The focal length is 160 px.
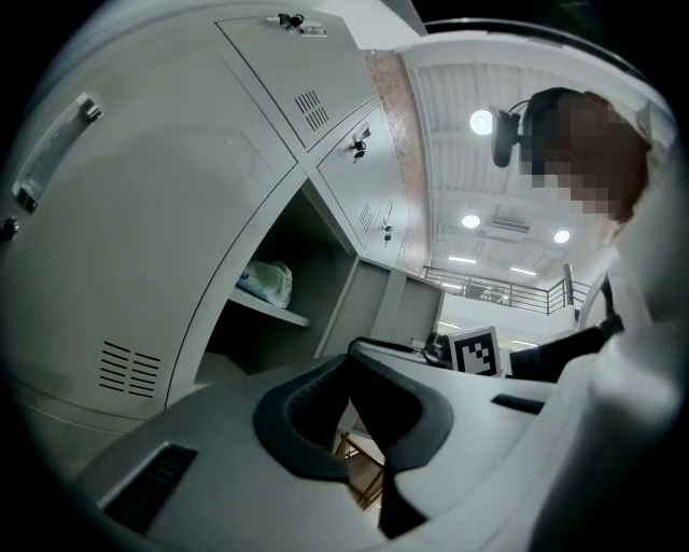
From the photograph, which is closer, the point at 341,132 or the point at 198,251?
the point at 198,251

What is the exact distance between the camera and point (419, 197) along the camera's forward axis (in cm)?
287.9

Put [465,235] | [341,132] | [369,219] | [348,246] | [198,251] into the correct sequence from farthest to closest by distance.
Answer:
[465,235], [369,219], [348,246], [341,132], [198,251]

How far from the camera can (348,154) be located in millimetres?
316

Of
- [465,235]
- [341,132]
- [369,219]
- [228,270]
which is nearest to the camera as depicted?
[228,270]

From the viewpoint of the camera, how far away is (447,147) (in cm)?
269.6

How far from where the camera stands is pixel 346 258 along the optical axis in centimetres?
44.7

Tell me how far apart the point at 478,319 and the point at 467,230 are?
2.675 meters

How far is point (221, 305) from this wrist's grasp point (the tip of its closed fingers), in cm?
17.4

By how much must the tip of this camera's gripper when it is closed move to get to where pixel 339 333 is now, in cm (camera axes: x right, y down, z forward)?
(-2.5, 9.2, 27.6)

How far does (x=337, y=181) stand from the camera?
1.007 feet

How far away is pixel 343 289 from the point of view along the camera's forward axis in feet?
1.345

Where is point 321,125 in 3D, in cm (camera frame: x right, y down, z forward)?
(-4.6, -27.2, 23.3)

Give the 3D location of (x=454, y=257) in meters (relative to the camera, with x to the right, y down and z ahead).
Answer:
(3.872, -0.630, 5.167)

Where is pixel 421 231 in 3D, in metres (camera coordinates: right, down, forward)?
(1.769, -1.027, 3.566)

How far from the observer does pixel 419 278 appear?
408 millimetres

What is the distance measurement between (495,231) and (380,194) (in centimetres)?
535.6

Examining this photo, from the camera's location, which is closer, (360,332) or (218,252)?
(218,252)

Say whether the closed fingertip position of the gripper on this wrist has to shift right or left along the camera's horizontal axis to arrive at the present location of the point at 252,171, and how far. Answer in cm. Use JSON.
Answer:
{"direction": "left", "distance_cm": 12.6}

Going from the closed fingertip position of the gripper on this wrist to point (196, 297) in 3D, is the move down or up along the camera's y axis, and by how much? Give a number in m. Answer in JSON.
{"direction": "up", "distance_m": 0.028}

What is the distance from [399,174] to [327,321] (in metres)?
0.660

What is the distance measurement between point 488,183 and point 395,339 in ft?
15.944

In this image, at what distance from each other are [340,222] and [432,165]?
4.268 metres

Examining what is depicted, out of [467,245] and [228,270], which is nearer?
[228,270]

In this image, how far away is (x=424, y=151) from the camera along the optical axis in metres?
2.863

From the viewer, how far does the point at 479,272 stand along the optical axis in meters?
4.621

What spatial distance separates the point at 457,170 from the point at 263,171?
4.717 metres
